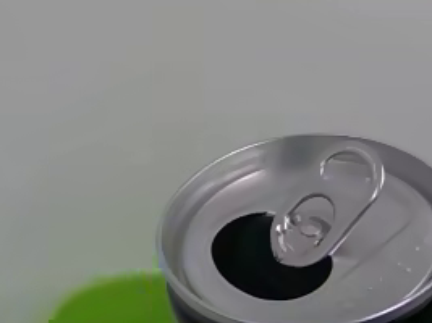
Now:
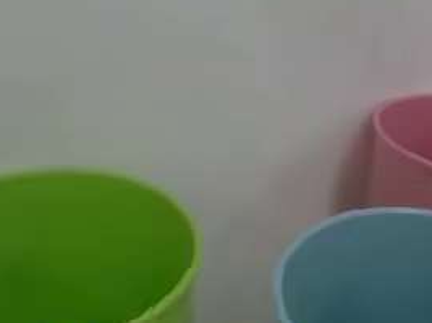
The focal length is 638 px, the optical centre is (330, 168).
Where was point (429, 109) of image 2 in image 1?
out of view
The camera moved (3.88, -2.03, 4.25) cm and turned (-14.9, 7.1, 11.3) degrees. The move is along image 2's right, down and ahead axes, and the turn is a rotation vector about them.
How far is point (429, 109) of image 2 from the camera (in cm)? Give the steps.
In image 1: out of view, so can't triangulate
Depth by eye ~ 57.3 cm
